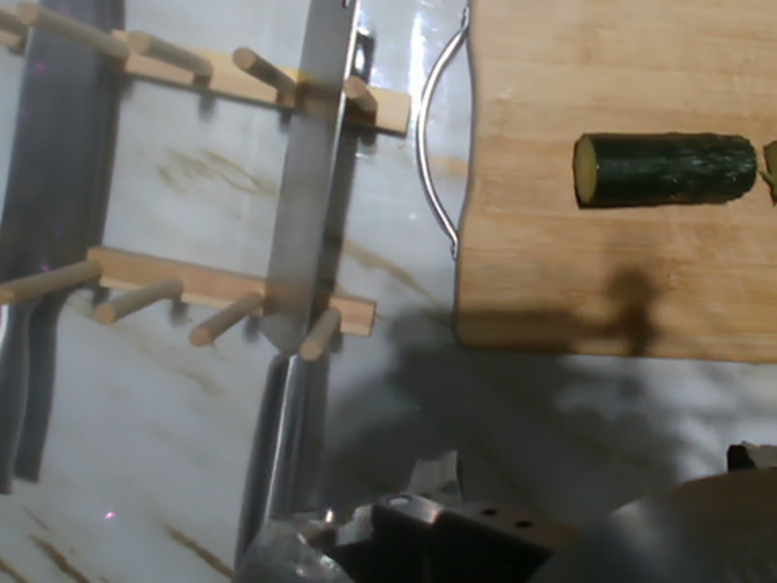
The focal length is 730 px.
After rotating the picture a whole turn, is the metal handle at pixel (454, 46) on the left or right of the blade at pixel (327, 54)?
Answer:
right
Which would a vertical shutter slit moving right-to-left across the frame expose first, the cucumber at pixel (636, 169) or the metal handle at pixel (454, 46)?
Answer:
the cucumber
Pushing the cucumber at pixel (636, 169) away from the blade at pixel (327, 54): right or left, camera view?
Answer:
right
